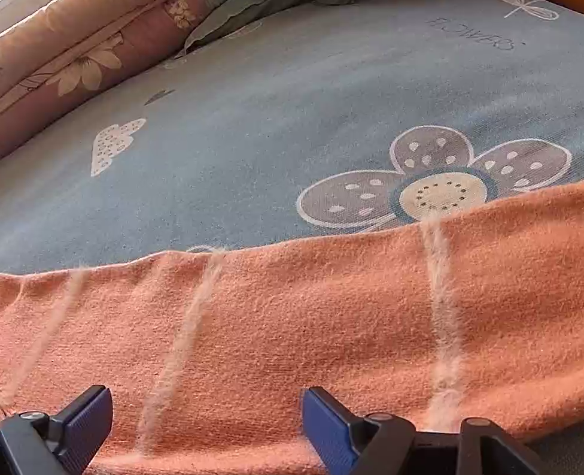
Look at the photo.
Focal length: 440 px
<question>distance camera the point at <430, 245>
Measure in millimetres. Reply in plain English.</question>
<answer>The camera depth at the point at <430, 245> is 196 millimeters.</answer>
<question>What depth does the camera see the point at <577, 166> at in millimetres? Reply in plain English.</question>
<answer>In camera coordinates, the point at <577, 166> has a depth of 208 millimeters.</answer>
<question>How far do you reckon the point at <161, 398> is from the point at <234, 272> in millimetres? Reply in plain English.</question>
<answer>In the real scene, the point at <161, 398> and the point at <234, 272> are separated by 76 millimeters, point to point.</answer>
<question>Distance of the point at <89, 93> from the lens in millimetres? Reply in plain English.</question>
<answer>Seen from the camera, the point at <89, 93> lies at a depth of 724 millimeters.</answer>
